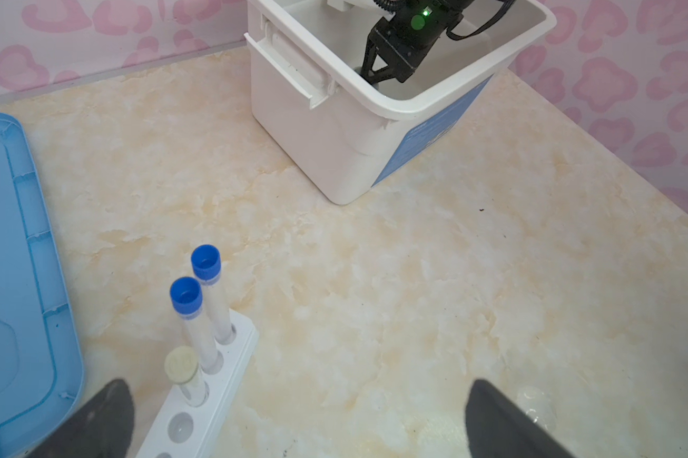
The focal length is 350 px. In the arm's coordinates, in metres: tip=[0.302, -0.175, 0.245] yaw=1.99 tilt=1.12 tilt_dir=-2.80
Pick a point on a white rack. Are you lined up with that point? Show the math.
White rack: at (186, 429)
Going straight down, the gripper lands at: (241, 456)
Offset right in the image ≈ -0.042 m
Offset up in the image ≈ 0.014 m
Image right, in the arm's axes = (cos(yaw), sin(yaw)) = (cos(1.99), sin(1.99)) = (-0.407, 0.913)
Image up, in the arm's axes = (-sin(yaw), cos(yaw)) = (-0.913, -0.407)
Move = offset right × image right + offset up × image up = -0.042 × (-0.407, 0.913) + 0.014 × (-0.913, -0.407) = (0.004, -0.044) m
Goal = tip + move = (0.302, -0.175) + (0.004, -0.044) = (0.306, -0.219) m
Distance to move = √(0.004² + (-0.044)²) = 0.044 m
Lined up (within 0.02 m)? 0.044 ≥ 0.02, so no
